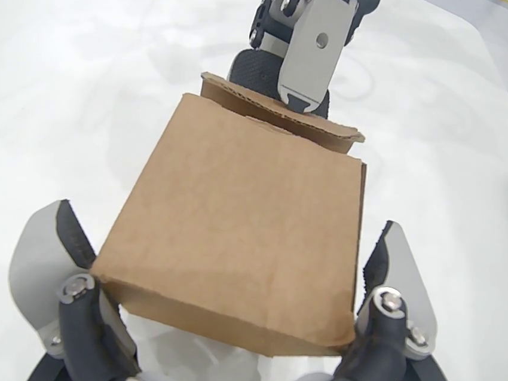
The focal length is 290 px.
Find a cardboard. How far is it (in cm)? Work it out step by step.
Position in the image: (233, 238)
Opposite edges: (137, 181), (356, 264)
Size in pixels = √((356 - 137)² + (264 - 181)²) = 234 px
True size ≈ 8.0 cm
Depth = focal length · true size / size in pixels = 290 · 8.0 / 234 = 9.9 cm
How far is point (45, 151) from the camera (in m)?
0.180
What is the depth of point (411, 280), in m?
0.093
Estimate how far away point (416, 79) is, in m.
0.317
